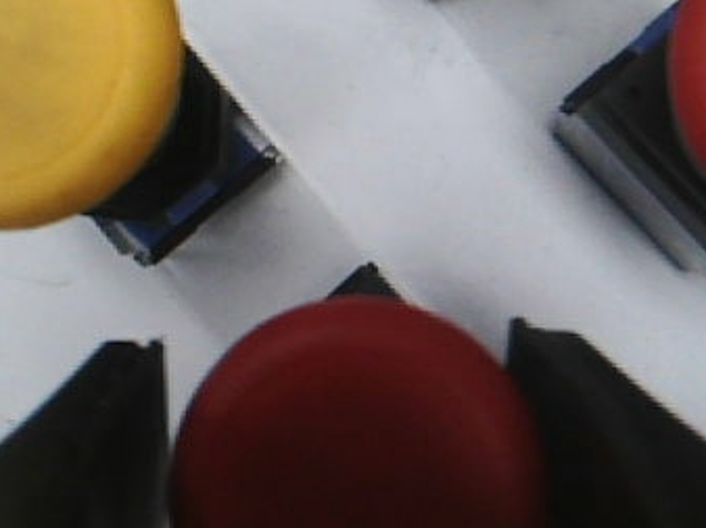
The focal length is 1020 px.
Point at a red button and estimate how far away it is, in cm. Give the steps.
Position in the image: (356, 483)
Edges: (172, 525), (537, 454)
Span in the image = √((537 − 172)² + (525 − 454)²) = 372 px
Physical span ≈ 3.7 cm
Distance = focal length × physical span ÷ span in the image = 1020 × 3.7 ÷ 372 = 10.1 cm
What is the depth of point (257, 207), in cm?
18.1
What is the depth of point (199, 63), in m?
0.148
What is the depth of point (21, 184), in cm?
10.7
